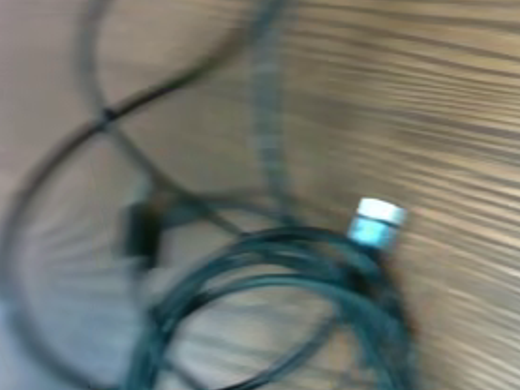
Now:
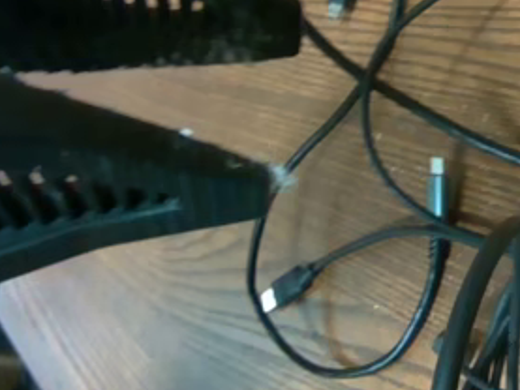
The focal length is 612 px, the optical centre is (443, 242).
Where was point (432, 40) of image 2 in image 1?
[339, 10]
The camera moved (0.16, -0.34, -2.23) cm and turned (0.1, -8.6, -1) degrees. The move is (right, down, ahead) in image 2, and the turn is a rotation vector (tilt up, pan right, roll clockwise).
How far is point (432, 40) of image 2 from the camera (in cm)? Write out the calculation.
In image 1: (339, 10)
Lens distortion: small
With the camera's turn undone = (339, 10) rotated by (-0.1, 8.6, 1) degrees = (436, 13)
Shift in y = 13 - 40 = -27 px
Pixels from centre = 13 - 242 = -229 px
Depth = (focal length * move down - pixels from centre * move ahead) / shift = (612 * (-0.34) - (-229) * (-2.23)) / (-27) = (-208.08 - 510.67) / (-27) = -718.75 / (-27) = 26.6 cm
